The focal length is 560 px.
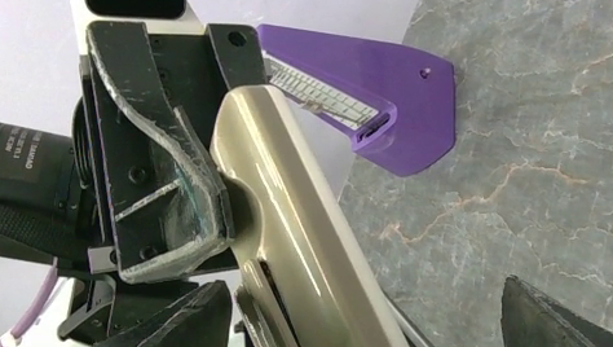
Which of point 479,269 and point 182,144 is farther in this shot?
point 479,269

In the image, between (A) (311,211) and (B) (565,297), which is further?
(B) (565,297)

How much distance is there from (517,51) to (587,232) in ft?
0.625

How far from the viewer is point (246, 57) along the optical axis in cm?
23.7

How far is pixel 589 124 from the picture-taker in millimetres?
389

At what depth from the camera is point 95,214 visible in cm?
30.5

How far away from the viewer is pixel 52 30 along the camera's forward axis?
24.61 inches

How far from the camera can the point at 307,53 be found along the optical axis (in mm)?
507

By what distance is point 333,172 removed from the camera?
75.6 cm

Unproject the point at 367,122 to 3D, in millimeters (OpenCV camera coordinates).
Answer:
(61, -49, 544)

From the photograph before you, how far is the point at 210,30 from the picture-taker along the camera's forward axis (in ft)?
0.785

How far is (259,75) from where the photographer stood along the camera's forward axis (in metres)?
0.233

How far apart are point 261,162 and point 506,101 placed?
1.251ft

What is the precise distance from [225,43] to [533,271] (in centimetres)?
28.4

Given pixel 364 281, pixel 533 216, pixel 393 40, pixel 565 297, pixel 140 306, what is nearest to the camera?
pixel 364 281

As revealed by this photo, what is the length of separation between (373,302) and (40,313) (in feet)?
1.081

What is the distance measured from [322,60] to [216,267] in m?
0.328

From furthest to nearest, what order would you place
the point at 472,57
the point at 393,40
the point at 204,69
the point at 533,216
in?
the point at 393,40
the point at 472,57
the point at 533,216
the point at 204,69

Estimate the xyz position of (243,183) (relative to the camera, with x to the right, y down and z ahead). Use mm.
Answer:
(-16, 3, 155)

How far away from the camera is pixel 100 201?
22.8 centimetres

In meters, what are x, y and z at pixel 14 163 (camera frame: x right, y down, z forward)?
(-0.138, -0.004, 0.285)

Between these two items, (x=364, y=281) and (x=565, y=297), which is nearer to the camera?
(x=364, y=281)
